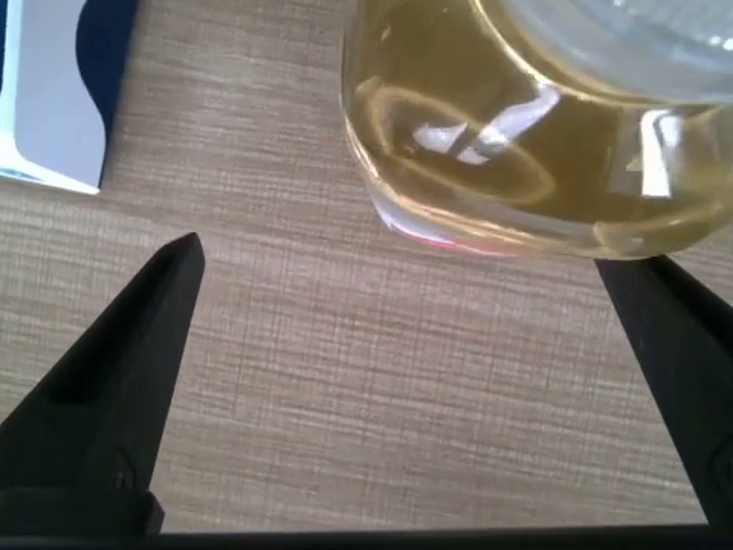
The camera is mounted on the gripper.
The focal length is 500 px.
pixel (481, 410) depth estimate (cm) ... 20
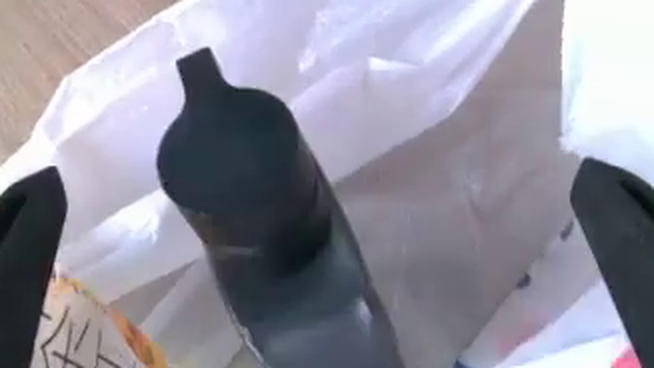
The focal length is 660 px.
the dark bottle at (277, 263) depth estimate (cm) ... 15
